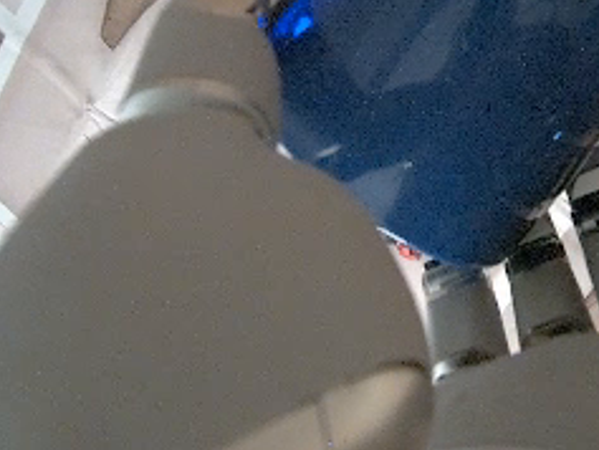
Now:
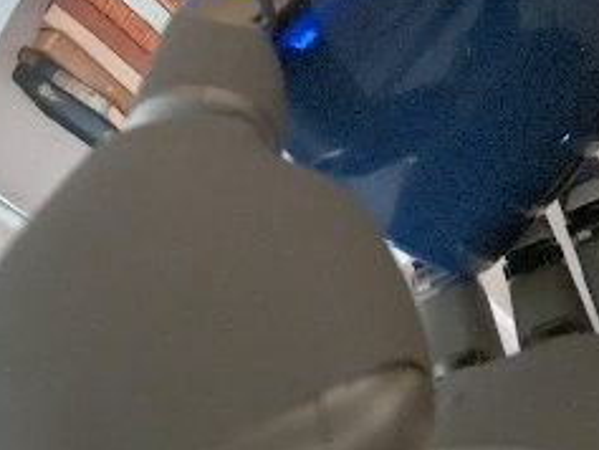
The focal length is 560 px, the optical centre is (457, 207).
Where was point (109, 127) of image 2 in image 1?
hidden
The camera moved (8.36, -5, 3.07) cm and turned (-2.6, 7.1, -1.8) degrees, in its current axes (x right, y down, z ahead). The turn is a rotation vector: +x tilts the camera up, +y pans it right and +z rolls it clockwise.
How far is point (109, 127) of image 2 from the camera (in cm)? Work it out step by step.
Same point in image 1: hidden, so can't triangulate
Estimated depth ≈ 45.7 cm
